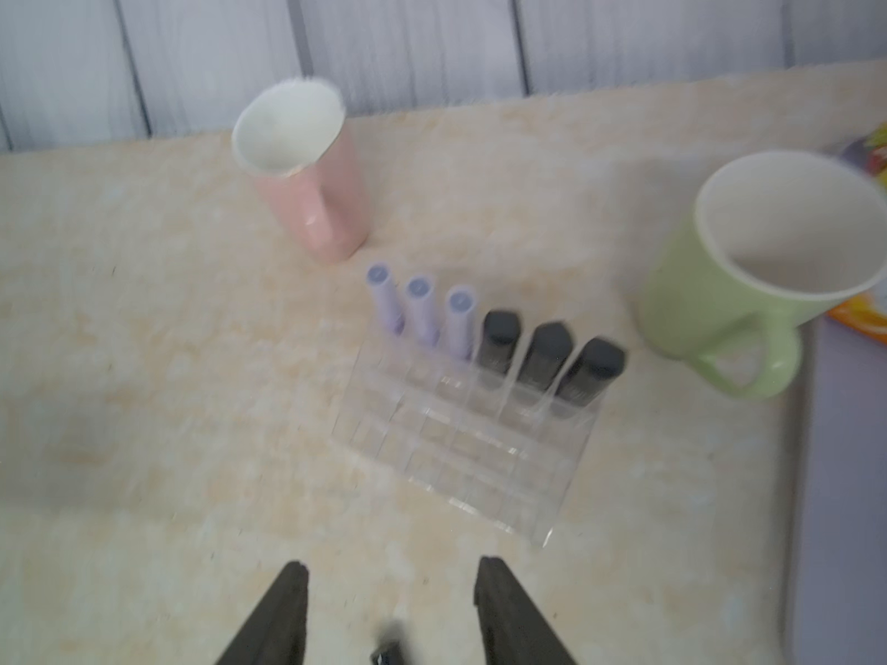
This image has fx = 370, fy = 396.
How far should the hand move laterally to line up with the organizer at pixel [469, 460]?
About 0.054 meters right, I think.
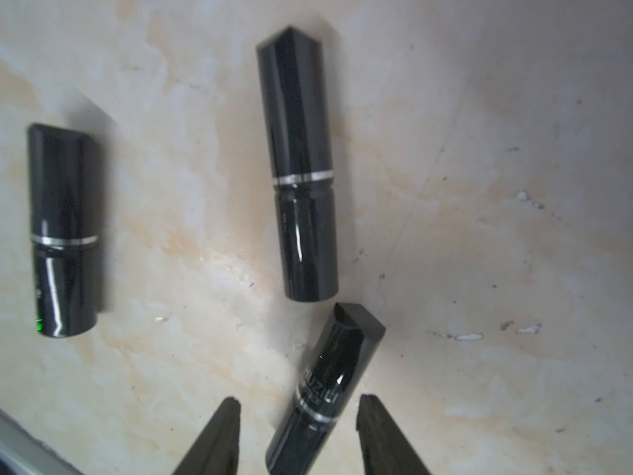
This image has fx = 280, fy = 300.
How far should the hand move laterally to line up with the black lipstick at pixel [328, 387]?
About 0.011 meters right, I think.
